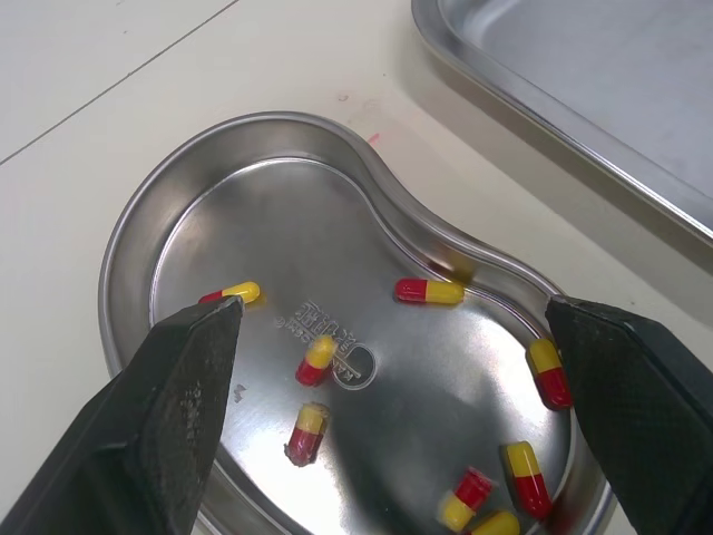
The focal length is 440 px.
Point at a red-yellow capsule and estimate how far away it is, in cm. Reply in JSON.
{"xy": [301, 450], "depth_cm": 13.5}
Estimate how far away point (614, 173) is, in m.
0.133
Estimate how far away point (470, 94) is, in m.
0.182
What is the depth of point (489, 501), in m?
0.121
